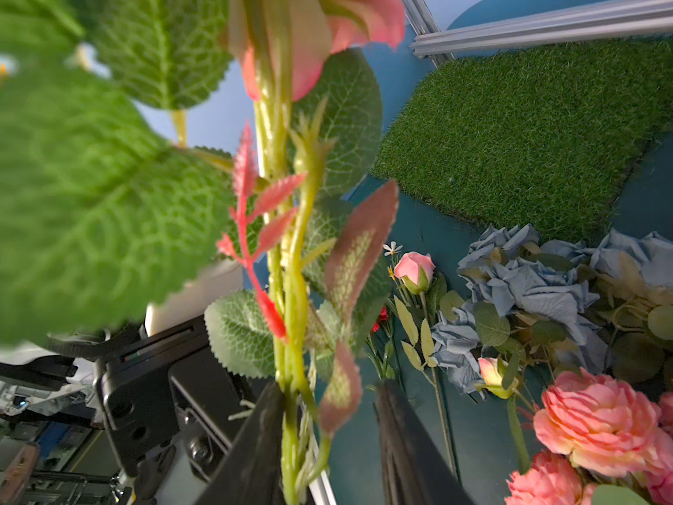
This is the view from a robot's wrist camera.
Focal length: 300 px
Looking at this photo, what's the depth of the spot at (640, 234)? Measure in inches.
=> ~13.3 in
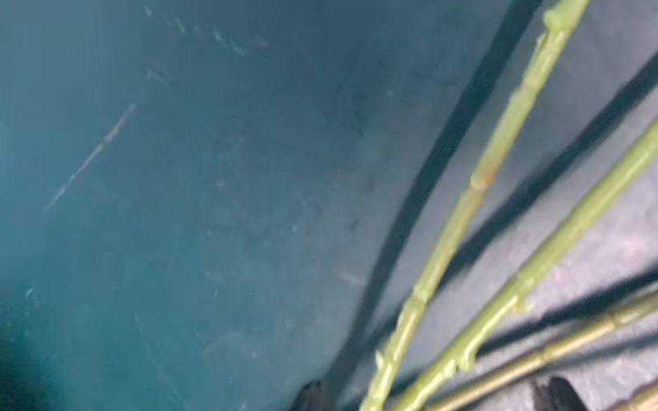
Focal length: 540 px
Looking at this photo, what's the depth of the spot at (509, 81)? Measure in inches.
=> ~4.5 in
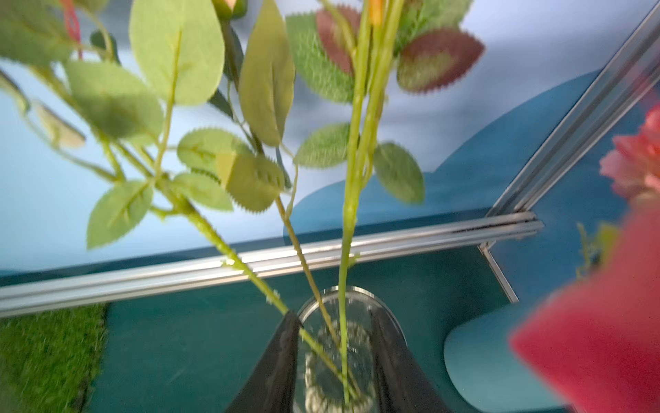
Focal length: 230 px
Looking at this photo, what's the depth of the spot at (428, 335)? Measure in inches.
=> ~15.0 in
